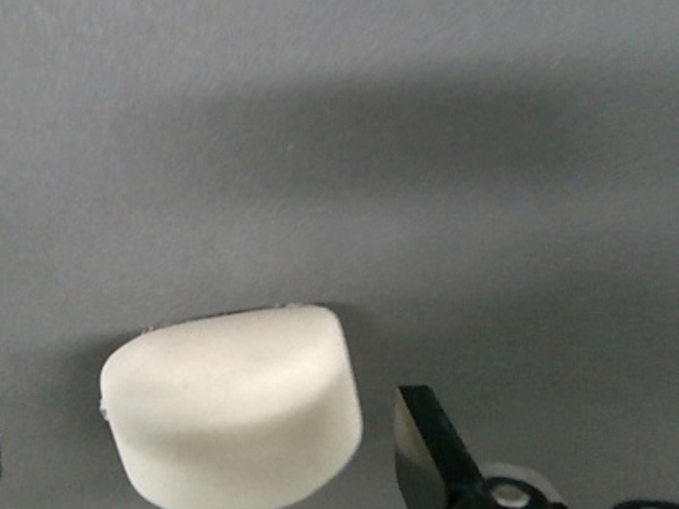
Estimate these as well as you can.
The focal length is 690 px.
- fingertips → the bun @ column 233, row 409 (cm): 1.3
